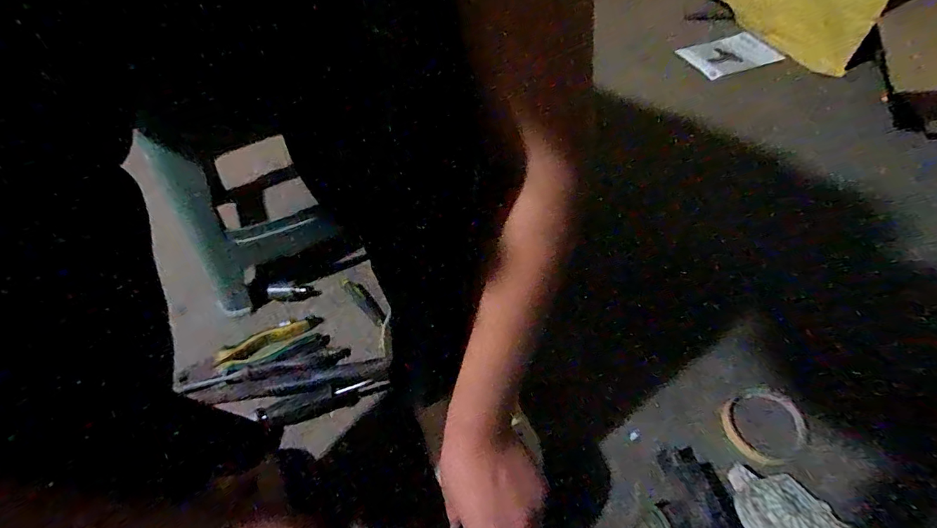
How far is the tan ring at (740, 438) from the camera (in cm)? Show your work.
Opposite edges: (722, 426), (808, 426)
Physical size ≈ 9.6 cm
Size in pixels = 808 - 722 = 86 px
Focal length ≈ 440 px
Depth = focal length · physical size / size in pixels = 440 · 9.6 / 86 = 49.1 cm
